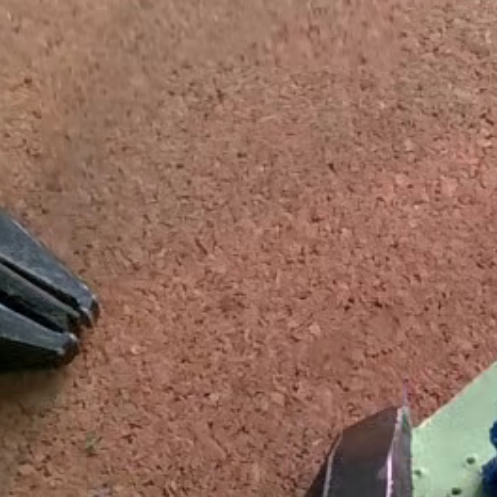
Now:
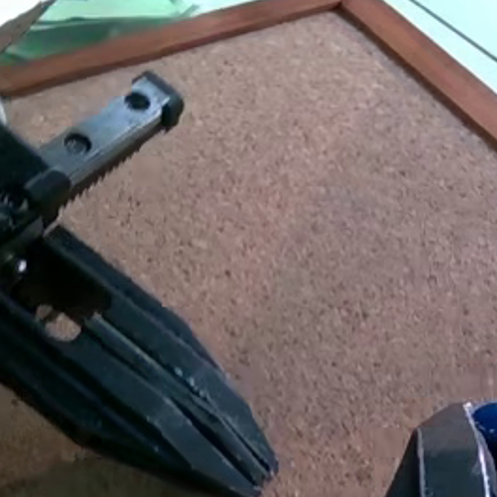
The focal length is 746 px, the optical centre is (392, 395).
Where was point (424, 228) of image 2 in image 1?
out of view
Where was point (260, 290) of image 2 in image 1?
[74, 93]
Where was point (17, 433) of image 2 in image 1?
out of view
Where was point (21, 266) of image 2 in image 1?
out of view
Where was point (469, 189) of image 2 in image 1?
out of view
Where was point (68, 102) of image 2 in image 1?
out of view
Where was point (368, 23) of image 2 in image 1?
out of view
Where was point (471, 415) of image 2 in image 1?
on the gripper
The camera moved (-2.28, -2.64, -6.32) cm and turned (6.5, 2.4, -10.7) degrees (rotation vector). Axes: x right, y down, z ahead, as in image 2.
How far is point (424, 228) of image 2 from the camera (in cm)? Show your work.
Match in image 1: out of view, so can't triangulate
Depth ≈ 24.1 cm
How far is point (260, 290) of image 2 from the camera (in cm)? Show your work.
Match in image 1: (74, 93)
Lens distortion: small
With the camera's turn undone = (74, 93) rotated by (-6.5, -2.4, 10.7) degrees = (104, 129)
Disparity in y = 129 − 290 = -161 px
Pixels from centre = 129 − 395 = -266 px
Depth = (focal length × move down − pixels from centre × move ahead) / disparity = (746 × (-2.64) − (-266) × (-6.32)) / (-161) = (-1969.44 − 1681.12) / (-161) = -3650.56 / (-161) = 22.7 cm
